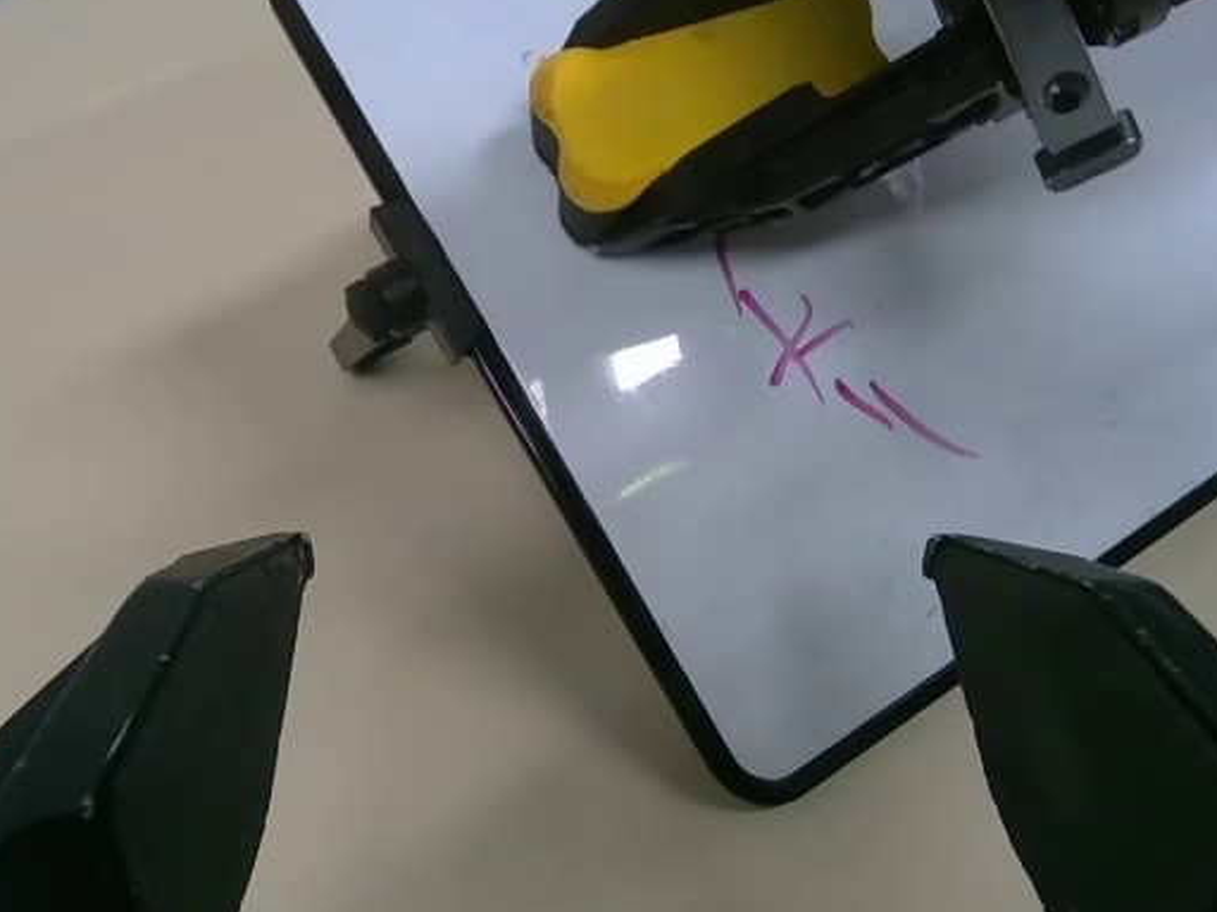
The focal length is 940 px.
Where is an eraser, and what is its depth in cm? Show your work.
Position in the image: (701, 86)
Opposite edges: (555, 140), (878, 46)
Size in the image = √((878 - 555)² + (140 - 46)²) = 336 px
Real size ≈ 6.1 cm
Depth = focal length × real size / size in the image = 940 × 6.1 / 336 = 17.1 cm
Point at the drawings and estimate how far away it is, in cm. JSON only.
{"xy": [794, 348], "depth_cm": 19.0}
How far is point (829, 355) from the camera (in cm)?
19.1
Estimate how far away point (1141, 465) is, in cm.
20.0
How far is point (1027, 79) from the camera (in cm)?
13.8
